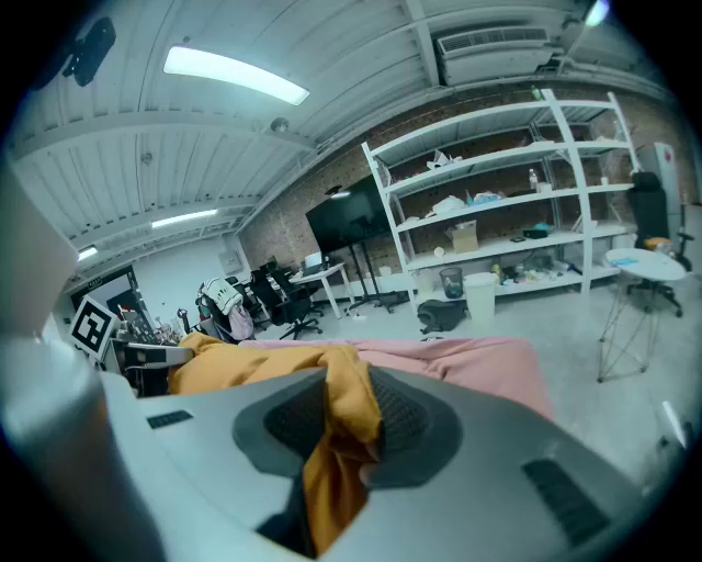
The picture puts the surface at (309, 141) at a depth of 2.1 m.
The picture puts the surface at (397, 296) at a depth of 2.4 m.
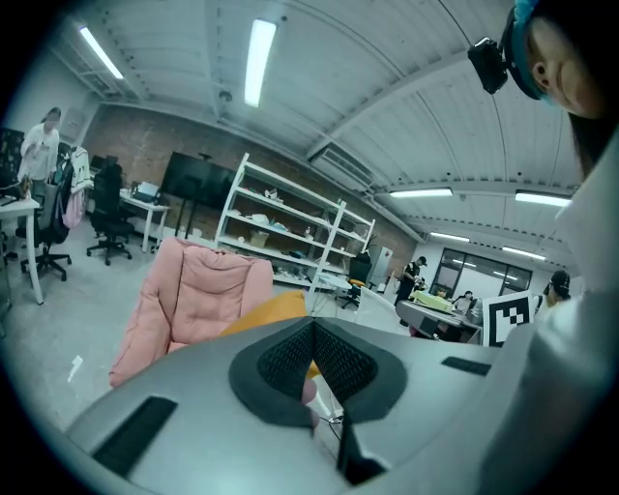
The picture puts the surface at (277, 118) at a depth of 2.1 m.
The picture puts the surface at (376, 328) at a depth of 1.1 m.
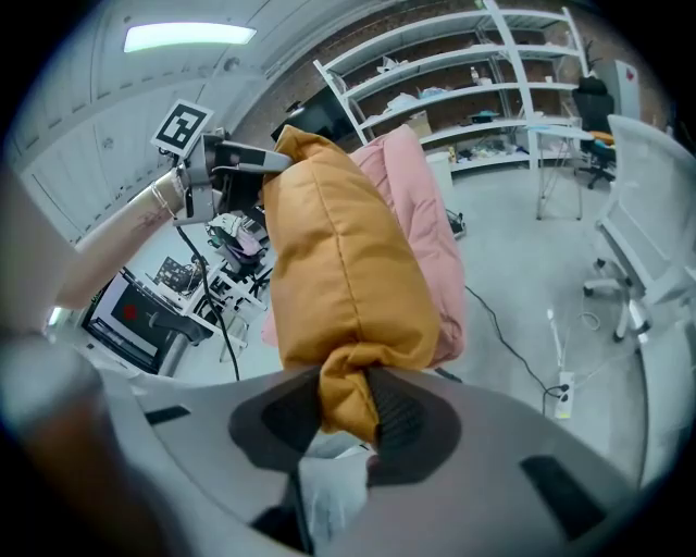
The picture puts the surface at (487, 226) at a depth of 1.0 m.
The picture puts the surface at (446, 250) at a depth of 0.4 m.
